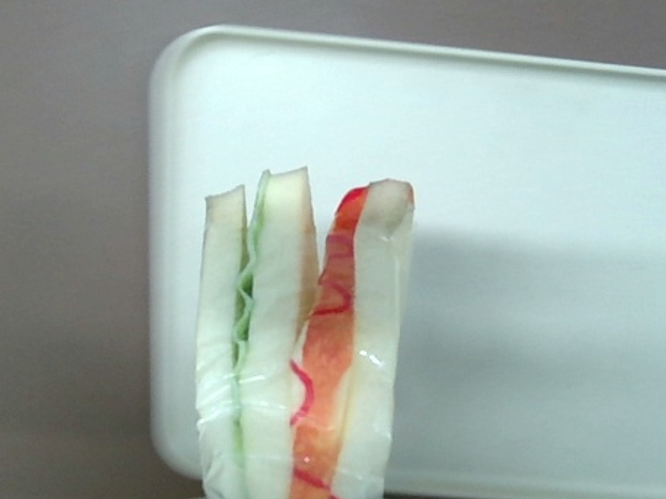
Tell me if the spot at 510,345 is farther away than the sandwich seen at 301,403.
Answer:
yes
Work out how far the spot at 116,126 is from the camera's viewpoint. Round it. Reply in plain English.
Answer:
The spot at 116,126 has a depth from the camera of 13 in.
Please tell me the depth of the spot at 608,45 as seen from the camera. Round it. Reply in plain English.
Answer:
The z-distance from the camera to the spot at 608,45 is 12 in.
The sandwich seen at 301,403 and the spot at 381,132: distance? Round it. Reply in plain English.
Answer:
The direct distance between the sandwich seen at 301,403 and the spot at 381,132 works out to 9 in.
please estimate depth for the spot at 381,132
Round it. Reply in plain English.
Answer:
Along the camera's viewing axis, the spot at 381,132 is 12 in out.
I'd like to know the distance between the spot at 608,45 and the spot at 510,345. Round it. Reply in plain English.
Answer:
The real-world distance between the spot at 608,45 and the spot at 510,345 is approximately 7 in.
